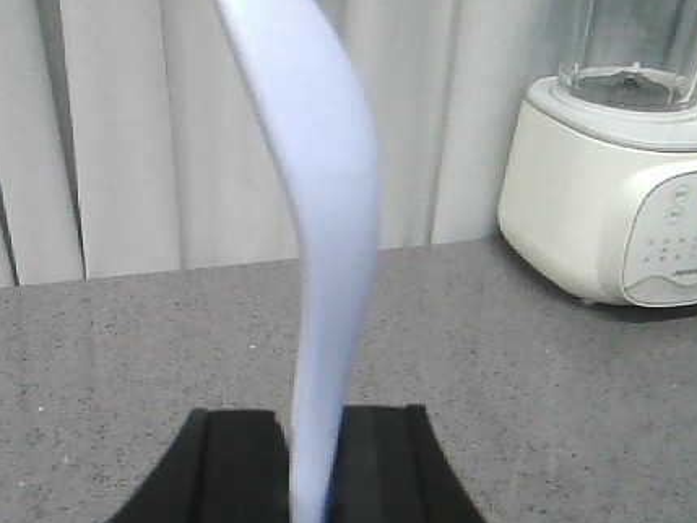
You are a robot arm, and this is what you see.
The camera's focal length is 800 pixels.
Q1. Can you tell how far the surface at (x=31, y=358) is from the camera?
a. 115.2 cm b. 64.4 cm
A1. b. 64.4 cm

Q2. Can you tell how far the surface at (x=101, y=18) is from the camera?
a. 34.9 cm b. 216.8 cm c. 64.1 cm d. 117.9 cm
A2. c. 64.1 cm

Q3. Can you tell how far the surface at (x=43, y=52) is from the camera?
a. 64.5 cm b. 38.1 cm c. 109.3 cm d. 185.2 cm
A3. a. 64.5 cm

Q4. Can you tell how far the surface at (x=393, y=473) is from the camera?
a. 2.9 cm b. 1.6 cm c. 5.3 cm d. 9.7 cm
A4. d. 9.7 cm

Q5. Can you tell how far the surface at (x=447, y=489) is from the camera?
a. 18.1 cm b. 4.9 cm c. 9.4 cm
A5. c. 9.4 cm

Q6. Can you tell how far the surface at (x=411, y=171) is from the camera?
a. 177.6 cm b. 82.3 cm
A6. b. 82.3 cm

